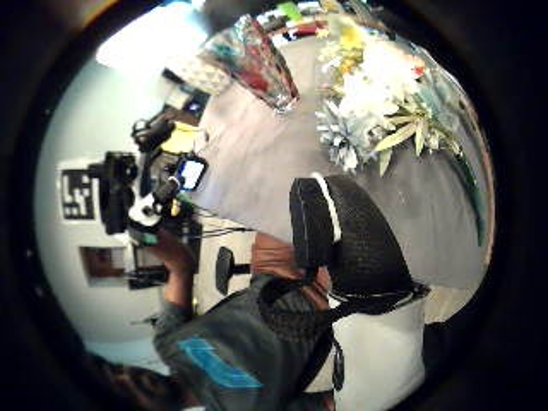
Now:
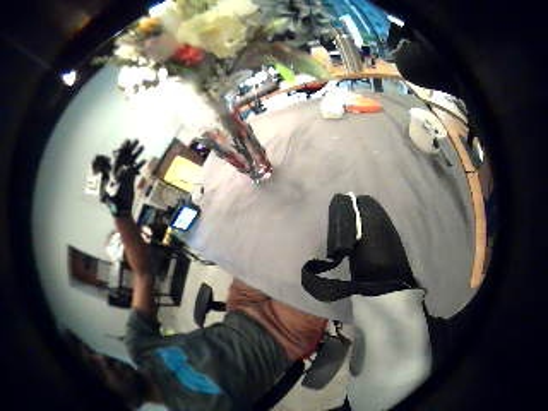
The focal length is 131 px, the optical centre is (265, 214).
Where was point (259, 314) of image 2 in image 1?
[290, 273]
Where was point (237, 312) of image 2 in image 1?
[263, 274]
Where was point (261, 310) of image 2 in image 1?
[292, 269]
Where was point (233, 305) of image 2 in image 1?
[259, 267]
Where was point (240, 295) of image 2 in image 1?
[266, 255]
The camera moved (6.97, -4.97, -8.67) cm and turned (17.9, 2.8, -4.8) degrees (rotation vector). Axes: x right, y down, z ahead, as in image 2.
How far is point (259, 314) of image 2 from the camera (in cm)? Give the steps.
Match in image 1: (290, 273)
Lens distortion: too large to triangulate
Depth ≈ 44.3 cm
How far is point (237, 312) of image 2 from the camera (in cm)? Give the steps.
Match in image 1: (263, 274)
Lens distortion: too large to triangulate
Depth ≈ 46.3 cm
